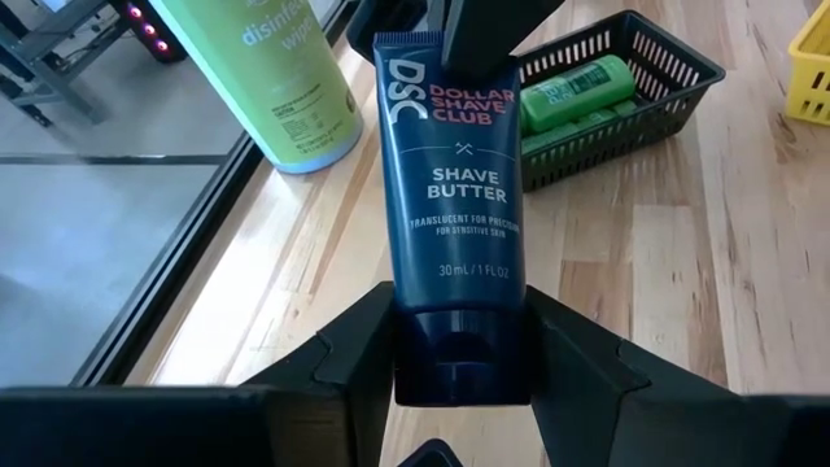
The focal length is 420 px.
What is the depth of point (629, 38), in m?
0.341
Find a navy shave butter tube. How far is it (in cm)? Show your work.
Location: (448, 121)
Edges: (447, 77), (459, 405)
Size in the image = √((459 − 447)² + (405 − 77)²) = 328 px
True size ≈ 7.8 cm
Distance = focal length × true size / size in the image = 420 × 7.8 / 328 = 10.0 cm
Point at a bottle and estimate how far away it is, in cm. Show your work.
Location: (592, 86)
Edges: (565, 71), (582, 115)
Size in the image = √((582 − 565)² + (115 − 71)²) = 47 px
True size ≈ 3.7 cm
Distance = focal length × true size / size in the image = 420 × 3.7 / 47 = 33.1 cm
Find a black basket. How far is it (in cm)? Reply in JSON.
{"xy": [676, 73], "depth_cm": 30.3}
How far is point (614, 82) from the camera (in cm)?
30.7
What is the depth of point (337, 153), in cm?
41.4
